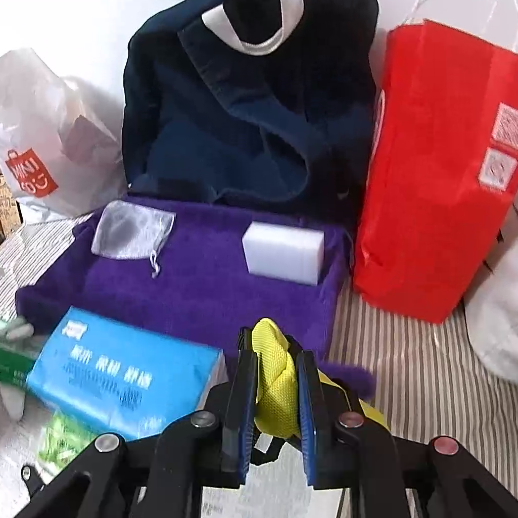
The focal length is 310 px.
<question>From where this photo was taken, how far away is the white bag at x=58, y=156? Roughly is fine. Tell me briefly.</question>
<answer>Roughly 36 centimeters.</answer>
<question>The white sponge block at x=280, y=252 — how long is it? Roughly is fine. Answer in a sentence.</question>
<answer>It's 9 centimeters long.</answer>
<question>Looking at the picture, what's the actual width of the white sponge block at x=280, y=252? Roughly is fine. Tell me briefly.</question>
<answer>Looks like 6 centimeters.</answer>
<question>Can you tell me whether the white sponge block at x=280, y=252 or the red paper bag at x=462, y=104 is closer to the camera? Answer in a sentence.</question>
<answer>It's the red paper bag.</answer>
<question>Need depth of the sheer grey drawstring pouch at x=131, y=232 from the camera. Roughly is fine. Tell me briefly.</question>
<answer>About 39 centimeters.</answer>
